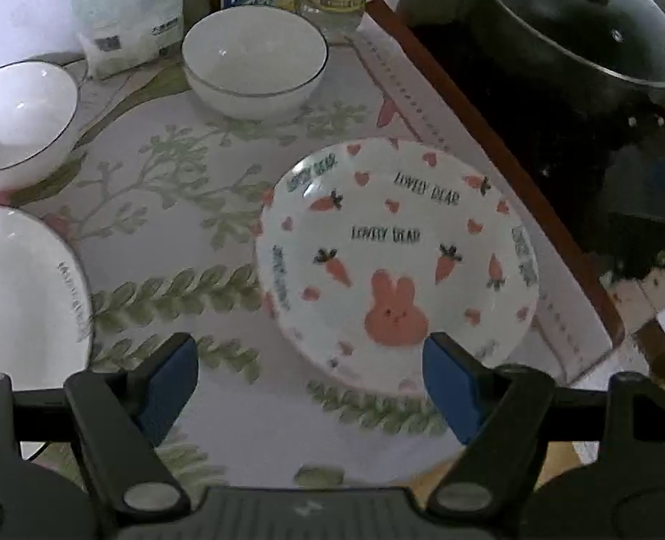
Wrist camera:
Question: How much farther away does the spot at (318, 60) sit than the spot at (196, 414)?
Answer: 0.088 m more distance.

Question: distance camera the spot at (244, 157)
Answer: Roughly 0.405 m from the viewpoint.

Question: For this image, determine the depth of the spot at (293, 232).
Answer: The depth is 0.368 m.

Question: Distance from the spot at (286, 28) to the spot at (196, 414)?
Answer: It's about 0.311 m.

